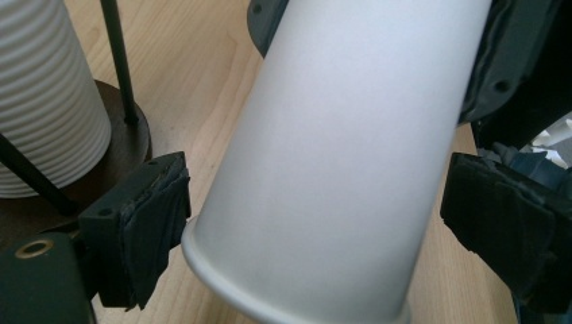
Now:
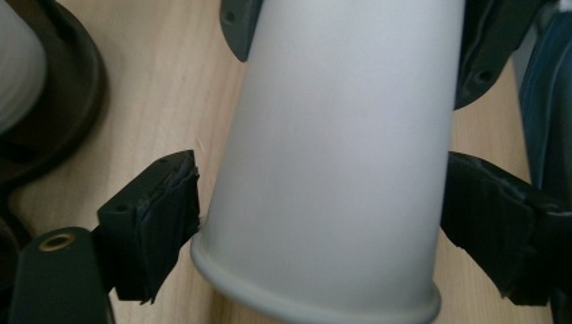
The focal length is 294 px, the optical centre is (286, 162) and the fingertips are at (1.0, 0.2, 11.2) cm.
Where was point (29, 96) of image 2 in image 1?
[92, 161]
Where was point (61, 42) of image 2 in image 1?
[125, 126]
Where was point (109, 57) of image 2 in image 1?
[157, 142]
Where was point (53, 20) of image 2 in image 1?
[126, 110]
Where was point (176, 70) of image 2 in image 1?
[207, 159]
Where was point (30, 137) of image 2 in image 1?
[79, 194]
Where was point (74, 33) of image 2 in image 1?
[138, 120]
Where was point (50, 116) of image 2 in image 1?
[100, 180]
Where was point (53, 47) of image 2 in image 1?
[118, 129]
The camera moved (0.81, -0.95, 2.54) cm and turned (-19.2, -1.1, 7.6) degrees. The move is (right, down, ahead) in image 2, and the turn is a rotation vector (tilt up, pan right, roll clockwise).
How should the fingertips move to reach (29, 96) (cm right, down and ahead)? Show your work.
Same point in image 1: (92, 161)
Lens distortion: small
Corrected for the turn = (92, 161) rotated by (19.2, 1.1, -7.6) degrees = (87, 87)
Disparity in x = 87 - 29 = 58 px
Pixels from centre = 87 - 286 = -199 px
Depth = (focal length × move right - pixels from centre × move ahead) / disparity = (294 × 0.81 - (-199) × 2.54) / 58 = (238.14 - (-505.46)) / 58 = 743.6 / 58 = 12.8 cm
Right of the camera = (x - centre x) × depth / focal length = (29 - 286) × 12.8 / 294 = -11.2 cm
Down from the camera = (y - centre y) × depth / focal length = (96 - 162) × 12.8 / 294 = -2.9 cm
Offset = (right, down, depth) - fingertips = (-11.2, -2.9, 12.8) - (1.0, 0.2, 11.2) = (-12.2, -3.1, 1.6) cm
Is that point where the fingertips would close? no
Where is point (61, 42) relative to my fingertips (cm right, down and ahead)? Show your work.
Same point in image 1: (125, 126)
Lens distortion: small
Corrected for the turn = (125, 126) rotated by (19.2, 1.1, -7.6) degrees = (108, 43)
Disparity in x = 108 - 61 = 47 px
Pixels from centre = 108 - 286 = -178 px
Depth = (focal length × move right - pixels from centre × move ahead) / disparity = (294 × 0.81 - (-178) × 2.54) / 47 = (238.14 - (-452.12)) / 47 = 690.26 / 47 = 14.7 cm
Right of the camera ≈ -11.4 cm
Down from the camera ≈ -6.1 cm
Offset = (right, down, depth) - fingertips = (-11.4, -6.1, 14.7) - (1.0, 0.2, 11.2) = (-12.4, -6.3, 3.5) cm
Is that point where the fingertips would close? no
